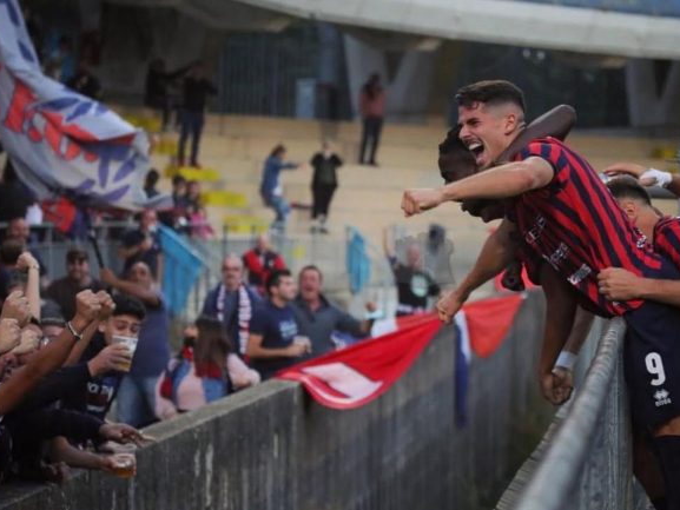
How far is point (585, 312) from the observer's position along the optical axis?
24.8 feet

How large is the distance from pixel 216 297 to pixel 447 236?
1071cm

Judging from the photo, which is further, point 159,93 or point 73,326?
point 159,93

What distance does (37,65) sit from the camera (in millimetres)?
16259

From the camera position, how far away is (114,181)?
15835mm

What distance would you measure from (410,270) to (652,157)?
19.7 m

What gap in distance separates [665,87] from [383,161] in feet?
32.1

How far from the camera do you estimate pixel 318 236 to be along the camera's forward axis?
24595mm

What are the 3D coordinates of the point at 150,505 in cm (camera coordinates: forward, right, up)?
(810, -92, -122)

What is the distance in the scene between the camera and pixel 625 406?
5.98 meters

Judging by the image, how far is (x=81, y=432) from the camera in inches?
285

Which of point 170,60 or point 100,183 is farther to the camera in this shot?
point 170,60

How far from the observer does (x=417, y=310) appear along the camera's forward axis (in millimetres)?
18497

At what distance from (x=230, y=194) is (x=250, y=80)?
10698mm

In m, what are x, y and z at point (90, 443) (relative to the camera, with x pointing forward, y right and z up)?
(7.76, -1.16, -0.87)

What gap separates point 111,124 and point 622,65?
27716 millimetres

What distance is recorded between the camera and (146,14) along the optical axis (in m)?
34.5

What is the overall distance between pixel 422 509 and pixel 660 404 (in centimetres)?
752

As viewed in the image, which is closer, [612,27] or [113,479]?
[113,479]

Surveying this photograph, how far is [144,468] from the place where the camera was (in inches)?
314

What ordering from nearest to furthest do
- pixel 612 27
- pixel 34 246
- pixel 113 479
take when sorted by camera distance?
1. pixel 113 479
2. pixel 34 246
3. pixel 612 27

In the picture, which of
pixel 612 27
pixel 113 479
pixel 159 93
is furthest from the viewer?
pixel 612 27

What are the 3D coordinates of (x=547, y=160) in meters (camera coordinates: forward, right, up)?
(6.04, 0.75, 0.34)
